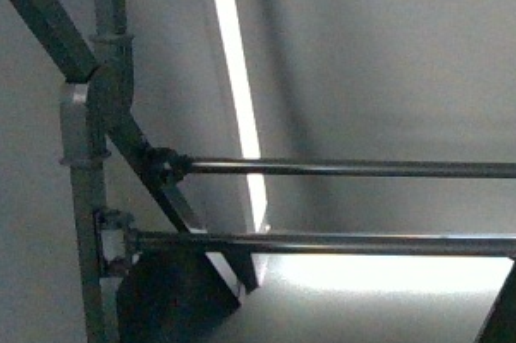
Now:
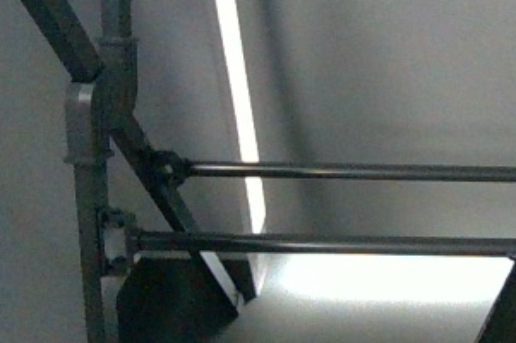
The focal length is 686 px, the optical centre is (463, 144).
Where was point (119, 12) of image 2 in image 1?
[113, 10]
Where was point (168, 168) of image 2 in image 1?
[167, 166]
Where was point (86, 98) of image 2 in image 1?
[81, 98]
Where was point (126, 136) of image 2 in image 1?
[122, 134]
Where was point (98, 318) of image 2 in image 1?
[97, 319]
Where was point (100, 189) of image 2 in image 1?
[97, 190]
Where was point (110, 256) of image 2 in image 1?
[109, 257]
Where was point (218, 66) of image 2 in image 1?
[217, 60]
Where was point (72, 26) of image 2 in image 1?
[65, 26]
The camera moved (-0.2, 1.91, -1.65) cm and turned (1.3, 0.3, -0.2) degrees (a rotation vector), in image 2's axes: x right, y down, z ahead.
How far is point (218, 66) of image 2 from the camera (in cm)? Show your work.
Match in image 1: (217, 60)
Lens distortion: small
Corrected for the turn = (217, 60) rotated by (-1.3, -0.3, 0.2) degrees = (214, 75)
Disparity in y = 75 - 66 = 9 px, too small to triangulate
Depth: about 120.8 cm
